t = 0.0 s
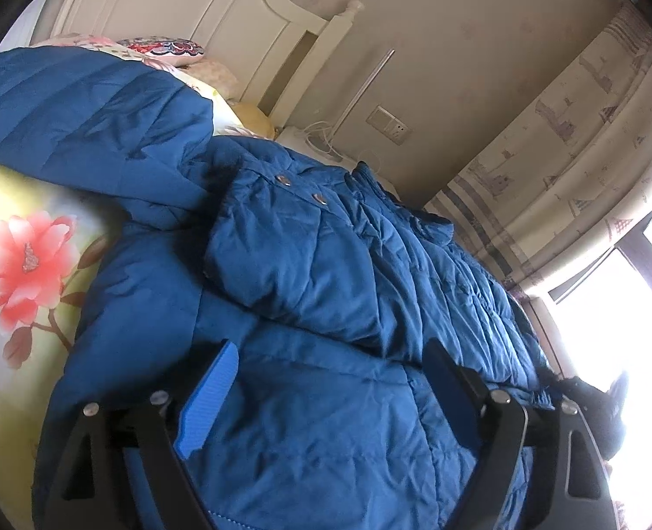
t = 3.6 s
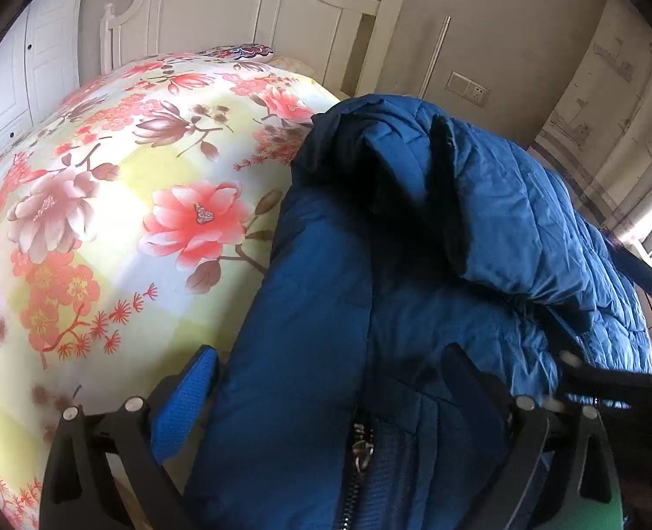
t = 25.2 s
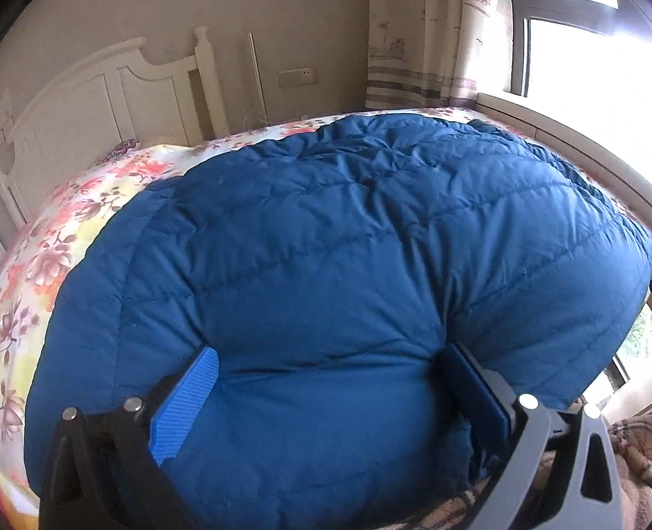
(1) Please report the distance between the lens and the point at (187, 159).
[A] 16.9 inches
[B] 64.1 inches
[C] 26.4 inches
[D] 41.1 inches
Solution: A
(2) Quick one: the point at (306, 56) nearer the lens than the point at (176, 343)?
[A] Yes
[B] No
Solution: B
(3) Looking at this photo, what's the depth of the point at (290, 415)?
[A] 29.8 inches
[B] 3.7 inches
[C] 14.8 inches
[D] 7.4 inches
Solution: B
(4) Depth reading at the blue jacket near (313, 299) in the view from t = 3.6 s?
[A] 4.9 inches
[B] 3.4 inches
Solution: A
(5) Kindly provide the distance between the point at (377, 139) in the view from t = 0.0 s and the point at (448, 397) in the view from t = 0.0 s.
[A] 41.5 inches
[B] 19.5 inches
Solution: A
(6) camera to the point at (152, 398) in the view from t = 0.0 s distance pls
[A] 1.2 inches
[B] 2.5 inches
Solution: B
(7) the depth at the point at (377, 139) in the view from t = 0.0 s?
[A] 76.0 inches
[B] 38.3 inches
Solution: B
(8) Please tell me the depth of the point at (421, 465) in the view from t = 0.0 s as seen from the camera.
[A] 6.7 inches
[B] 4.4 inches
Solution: B
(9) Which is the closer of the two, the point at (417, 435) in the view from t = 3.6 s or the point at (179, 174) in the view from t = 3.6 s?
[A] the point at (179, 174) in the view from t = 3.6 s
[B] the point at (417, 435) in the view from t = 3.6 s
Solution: B
